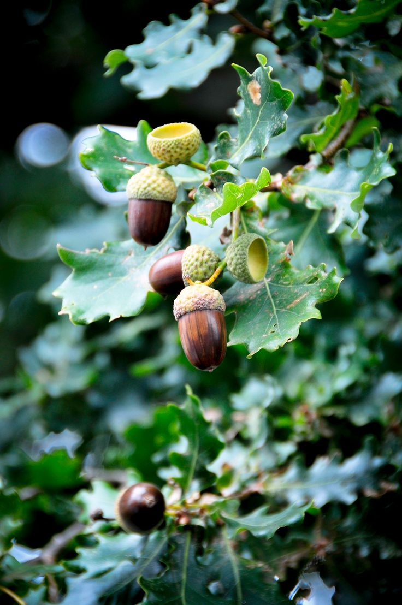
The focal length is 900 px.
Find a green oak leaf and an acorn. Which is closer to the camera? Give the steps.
Green oak leaf: pixel (112, 276), depth ≈ 30.7 cm
Acorn: pixel (201, 325), depth ≈ 26.6 cm
Comparison: 26.6 < 30.7
Closer to the camera: acorn
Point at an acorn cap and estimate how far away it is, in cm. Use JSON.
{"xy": [174, 142], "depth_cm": 28.4}
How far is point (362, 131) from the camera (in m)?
0.35
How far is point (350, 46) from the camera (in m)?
0.34
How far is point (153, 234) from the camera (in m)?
0.29
